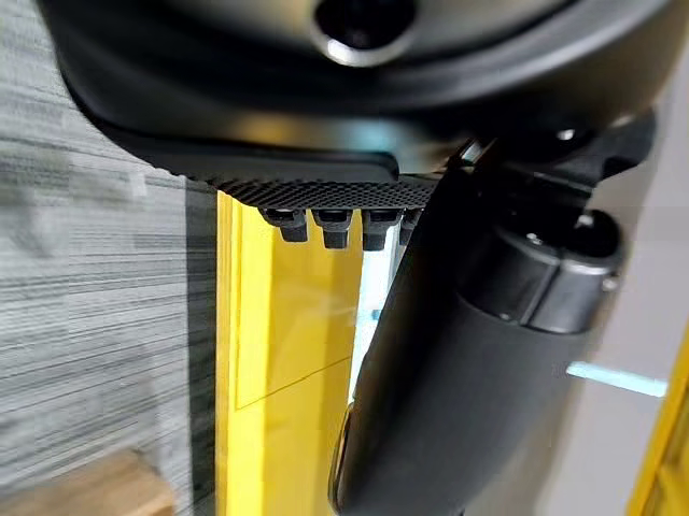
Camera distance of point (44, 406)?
0.583 m.
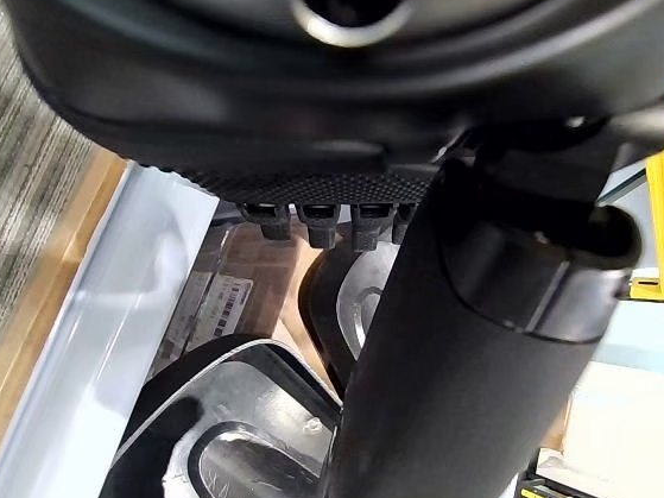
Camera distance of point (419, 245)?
0.070 m.
